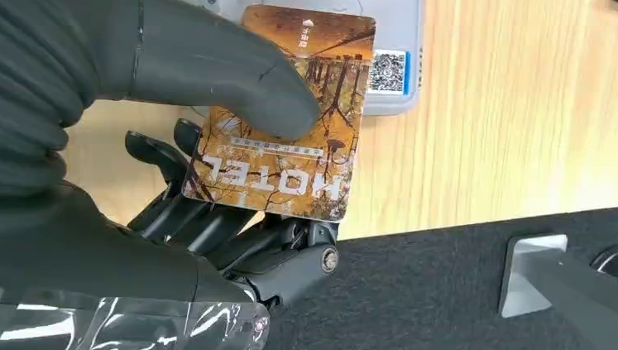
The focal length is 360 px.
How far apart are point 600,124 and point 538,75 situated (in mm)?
89

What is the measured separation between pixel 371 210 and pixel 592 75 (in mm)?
223

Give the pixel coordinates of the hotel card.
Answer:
(289, 166)

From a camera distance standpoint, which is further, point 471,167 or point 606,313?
point 606,313

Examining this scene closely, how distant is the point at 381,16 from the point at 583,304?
4.531ft

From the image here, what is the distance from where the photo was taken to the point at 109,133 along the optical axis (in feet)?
0.642

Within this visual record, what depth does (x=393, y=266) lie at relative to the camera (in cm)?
120.8

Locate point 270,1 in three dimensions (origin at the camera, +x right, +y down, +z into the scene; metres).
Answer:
(-0.017, -0.080, 0.164)

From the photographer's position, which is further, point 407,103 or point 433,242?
point 433,242

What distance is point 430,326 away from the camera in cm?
133.2

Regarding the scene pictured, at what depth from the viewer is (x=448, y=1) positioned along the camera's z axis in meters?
0.229

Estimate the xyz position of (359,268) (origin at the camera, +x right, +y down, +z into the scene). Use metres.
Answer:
(0.163, 0.302, 1.154)

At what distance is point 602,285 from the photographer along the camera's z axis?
47.12 inches

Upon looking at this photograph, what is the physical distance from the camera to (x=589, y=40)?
0.277 meters

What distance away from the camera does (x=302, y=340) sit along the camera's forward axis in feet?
3.701

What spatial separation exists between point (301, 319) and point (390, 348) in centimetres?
40.0

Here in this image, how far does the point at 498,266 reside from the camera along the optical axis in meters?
1.402
